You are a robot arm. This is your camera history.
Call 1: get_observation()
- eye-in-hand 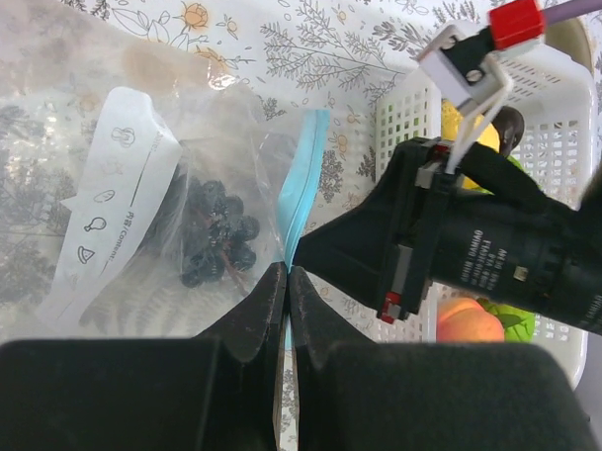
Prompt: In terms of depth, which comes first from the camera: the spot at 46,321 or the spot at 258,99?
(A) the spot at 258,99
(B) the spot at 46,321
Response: B

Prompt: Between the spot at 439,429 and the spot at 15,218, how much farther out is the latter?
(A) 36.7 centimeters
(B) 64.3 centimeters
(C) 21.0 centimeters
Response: C

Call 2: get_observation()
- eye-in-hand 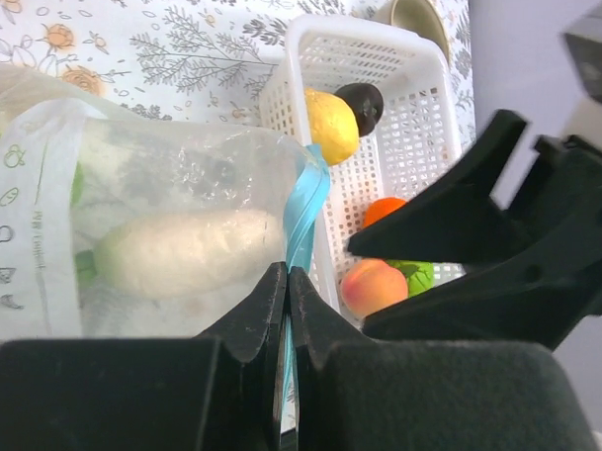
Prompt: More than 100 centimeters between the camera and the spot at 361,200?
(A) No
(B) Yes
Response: A

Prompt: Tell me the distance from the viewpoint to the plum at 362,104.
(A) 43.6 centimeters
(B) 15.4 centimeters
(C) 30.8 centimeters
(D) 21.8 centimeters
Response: A

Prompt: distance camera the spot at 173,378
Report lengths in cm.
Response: 3.1 centimeters

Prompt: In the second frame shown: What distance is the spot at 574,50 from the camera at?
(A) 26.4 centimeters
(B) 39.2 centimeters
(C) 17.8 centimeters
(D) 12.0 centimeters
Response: C

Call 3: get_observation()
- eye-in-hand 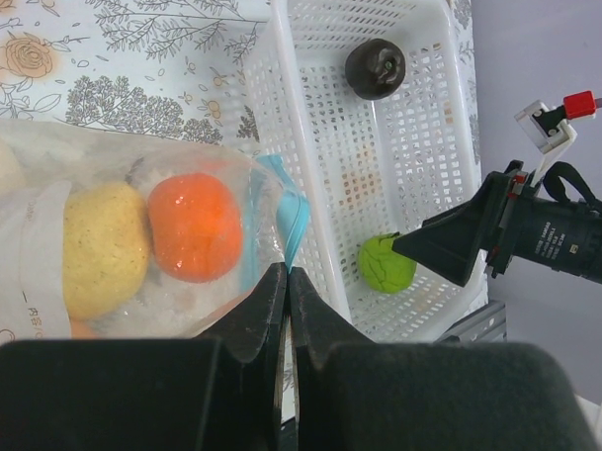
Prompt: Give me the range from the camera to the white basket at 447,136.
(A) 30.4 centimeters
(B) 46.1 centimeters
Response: B

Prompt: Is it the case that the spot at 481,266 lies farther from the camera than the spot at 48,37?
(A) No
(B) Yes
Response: B

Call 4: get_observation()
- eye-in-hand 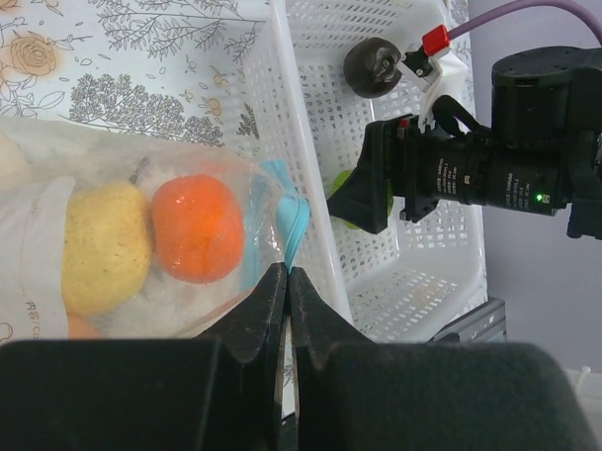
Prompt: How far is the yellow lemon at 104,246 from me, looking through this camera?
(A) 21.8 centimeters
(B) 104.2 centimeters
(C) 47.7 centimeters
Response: A

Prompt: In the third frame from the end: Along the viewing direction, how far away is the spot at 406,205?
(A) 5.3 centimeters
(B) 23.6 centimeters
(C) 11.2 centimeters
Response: B

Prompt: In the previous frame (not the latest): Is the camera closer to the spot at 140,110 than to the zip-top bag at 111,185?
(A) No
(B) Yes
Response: A

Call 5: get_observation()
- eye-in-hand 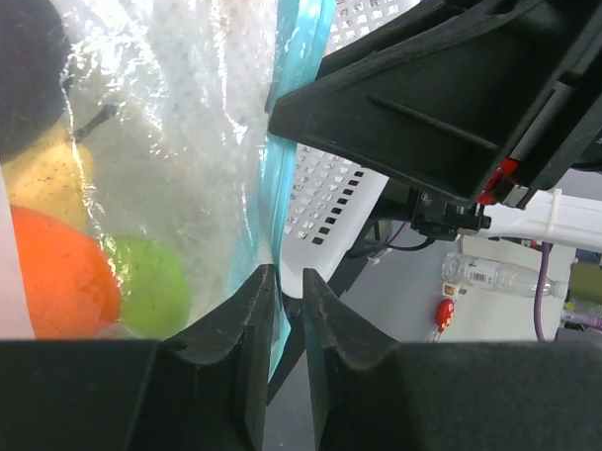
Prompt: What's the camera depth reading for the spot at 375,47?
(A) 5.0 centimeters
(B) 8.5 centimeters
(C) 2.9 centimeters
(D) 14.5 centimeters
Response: D

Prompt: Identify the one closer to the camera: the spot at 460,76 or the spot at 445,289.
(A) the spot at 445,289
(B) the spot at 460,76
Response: B

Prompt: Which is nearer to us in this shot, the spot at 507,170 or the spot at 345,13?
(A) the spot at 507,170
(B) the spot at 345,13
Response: A

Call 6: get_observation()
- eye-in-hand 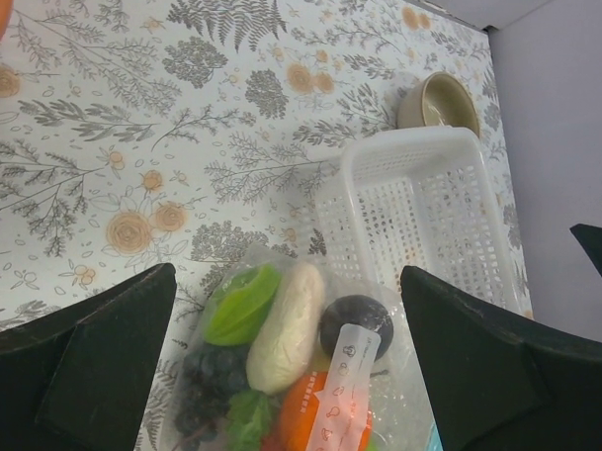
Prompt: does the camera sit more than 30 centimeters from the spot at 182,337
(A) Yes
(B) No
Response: A

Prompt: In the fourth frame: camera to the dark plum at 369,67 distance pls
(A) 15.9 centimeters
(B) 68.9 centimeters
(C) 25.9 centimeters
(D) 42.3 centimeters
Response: D

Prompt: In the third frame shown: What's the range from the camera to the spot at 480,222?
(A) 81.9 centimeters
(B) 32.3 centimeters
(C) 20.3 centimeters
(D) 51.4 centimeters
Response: B

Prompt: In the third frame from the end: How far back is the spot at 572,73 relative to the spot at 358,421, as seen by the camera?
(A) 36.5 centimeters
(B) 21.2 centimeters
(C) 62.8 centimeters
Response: B

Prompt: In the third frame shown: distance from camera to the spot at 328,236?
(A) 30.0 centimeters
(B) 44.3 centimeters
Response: A

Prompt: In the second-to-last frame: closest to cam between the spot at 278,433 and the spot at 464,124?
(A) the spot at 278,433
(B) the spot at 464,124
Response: B

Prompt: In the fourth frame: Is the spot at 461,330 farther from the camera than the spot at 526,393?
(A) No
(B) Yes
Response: B

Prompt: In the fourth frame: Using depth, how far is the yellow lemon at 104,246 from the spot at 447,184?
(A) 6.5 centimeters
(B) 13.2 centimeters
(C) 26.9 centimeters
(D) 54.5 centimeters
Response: C

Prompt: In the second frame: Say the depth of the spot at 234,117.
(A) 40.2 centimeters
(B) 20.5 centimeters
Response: A

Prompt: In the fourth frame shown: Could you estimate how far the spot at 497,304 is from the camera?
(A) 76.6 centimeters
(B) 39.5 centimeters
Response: A

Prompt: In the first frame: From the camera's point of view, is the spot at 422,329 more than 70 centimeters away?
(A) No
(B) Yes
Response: A

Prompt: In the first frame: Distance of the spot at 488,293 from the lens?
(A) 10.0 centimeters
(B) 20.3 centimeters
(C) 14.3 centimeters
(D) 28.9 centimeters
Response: B

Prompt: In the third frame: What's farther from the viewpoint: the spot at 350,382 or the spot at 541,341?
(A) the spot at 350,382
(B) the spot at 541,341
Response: B

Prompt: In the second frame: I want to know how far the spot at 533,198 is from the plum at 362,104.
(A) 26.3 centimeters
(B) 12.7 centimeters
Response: A

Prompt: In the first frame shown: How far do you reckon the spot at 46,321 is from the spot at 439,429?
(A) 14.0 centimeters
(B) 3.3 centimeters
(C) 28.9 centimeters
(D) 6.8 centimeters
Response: C

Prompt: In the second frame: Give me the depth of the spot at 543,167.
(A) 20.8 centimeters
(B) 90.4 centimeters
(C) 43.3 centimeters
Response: A

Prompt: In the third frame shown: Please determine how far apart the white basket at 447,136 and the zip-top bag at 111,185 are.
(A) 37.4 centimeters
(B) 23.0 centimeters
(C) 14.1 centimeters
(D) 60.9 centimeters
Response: A

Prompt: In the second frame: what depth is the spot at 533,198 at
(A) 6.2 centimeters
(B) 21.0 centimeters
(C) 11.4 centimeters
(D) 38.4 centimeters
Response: B

